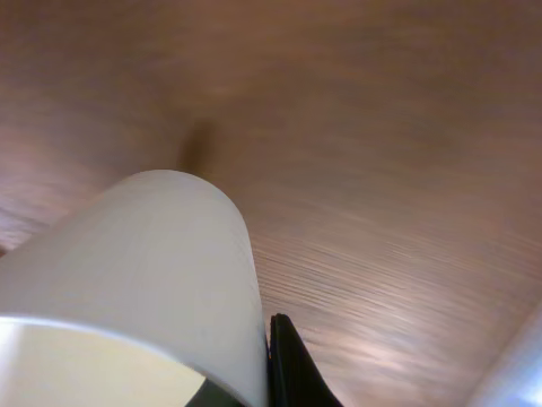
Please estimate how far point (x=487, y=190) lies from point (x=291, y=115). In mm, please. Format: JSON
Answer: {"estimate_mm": 94}
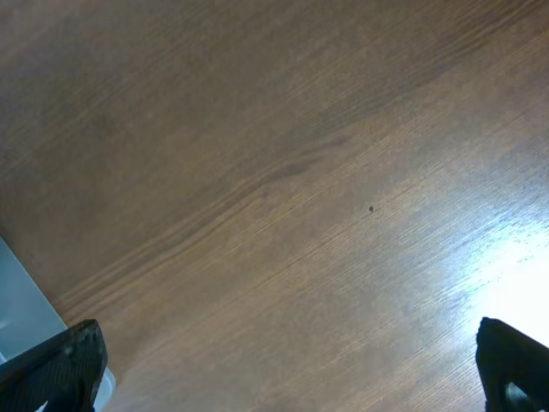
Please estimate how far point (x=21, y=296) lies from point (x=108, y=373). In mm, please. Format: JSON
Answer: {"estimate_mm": 124}
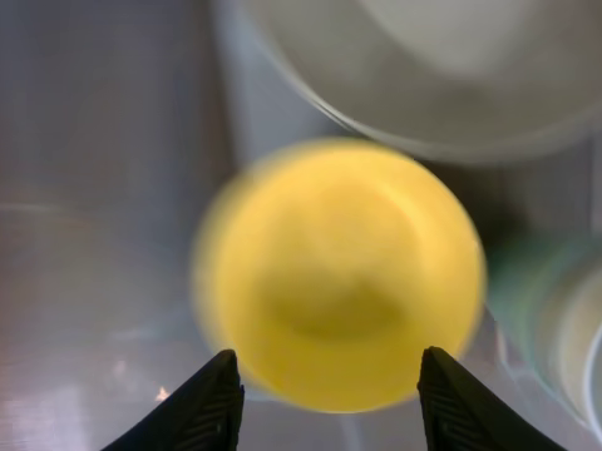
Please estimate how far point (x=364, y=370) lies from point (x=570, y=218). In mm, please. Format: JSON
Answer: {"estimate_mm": 159}
